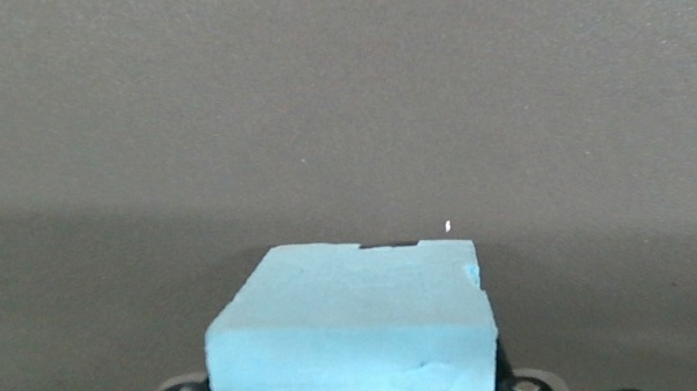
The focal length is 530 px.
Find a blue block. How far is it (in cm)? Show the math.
Pixel: (350, 356)
Edges: (207, 363), (494, 363)
Span in the image = 494 - 207 = 287 px
True span ≈ 6.0 cm
Distance from the camera = focal length · true span / span in the image = 530 · 6.0 / 287 = 11.1 cm
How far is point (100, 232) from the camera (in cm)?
17.7
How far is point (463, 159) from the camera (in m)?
0.176
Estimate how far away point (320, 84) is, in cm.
17.4
